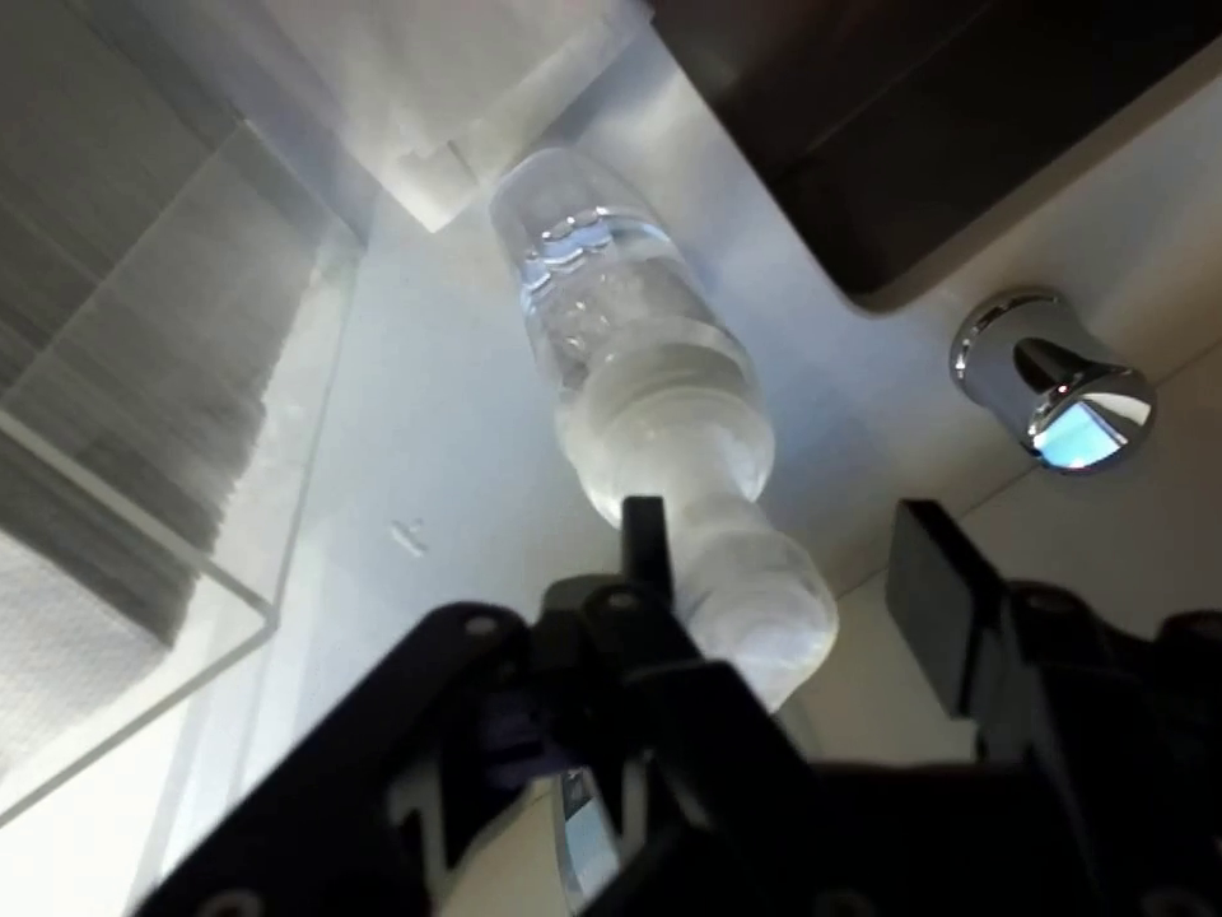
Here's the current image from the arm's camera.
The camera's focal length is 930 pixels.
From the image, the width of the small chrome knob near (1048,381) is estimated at 4 centimeters.
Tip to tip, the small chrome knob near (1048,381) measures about 7 centimeters.
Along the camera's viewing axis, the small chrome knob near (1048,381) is 29 centimeters out.
